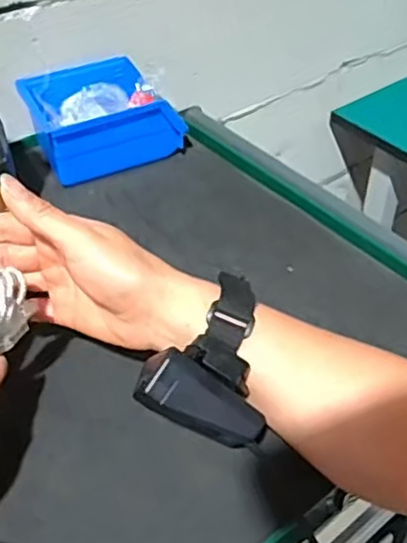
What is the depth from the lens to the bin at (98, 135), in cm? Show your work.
Edge pixels: (40, 145), (173, 106)
True span parallel to the image plane ≈ 13.8 cm
Span in the image = √((173 − 40)² + (145 − 106)²) = 139 px
Focal length ≈ 630 px
Distance = focal length × true span ÷ span in the image = 630 × 13.8 ÷ 139 = 62.5 cm
